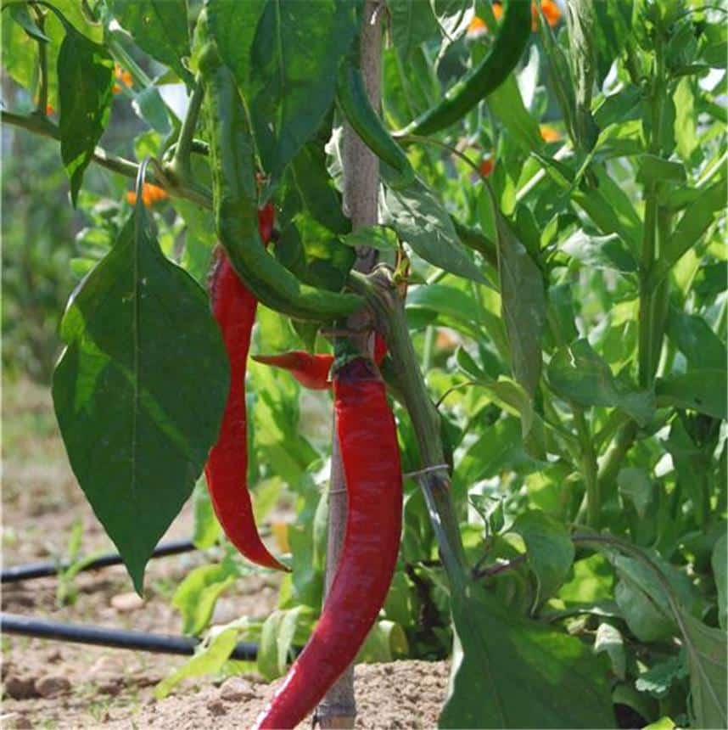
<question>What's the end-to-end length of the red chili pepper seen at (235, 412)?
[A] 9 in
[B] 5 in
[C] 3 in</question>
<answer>[B]</answer>
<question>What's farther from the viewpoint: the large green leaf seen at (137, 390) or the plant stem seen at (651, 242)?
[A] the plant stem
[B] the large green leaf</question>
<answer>[A]</answer>
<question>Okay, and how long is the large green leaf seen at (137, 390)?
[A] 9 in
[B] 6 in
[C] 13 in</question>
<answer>[B]</answer>
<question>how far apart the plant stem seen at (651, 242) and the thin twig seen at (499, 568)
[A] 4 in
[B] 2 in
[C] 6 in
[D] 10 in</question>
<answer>[D]</answer>
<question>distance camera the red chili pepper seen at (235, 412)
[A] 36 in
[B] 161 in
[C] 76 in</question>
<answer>[A]</answer>
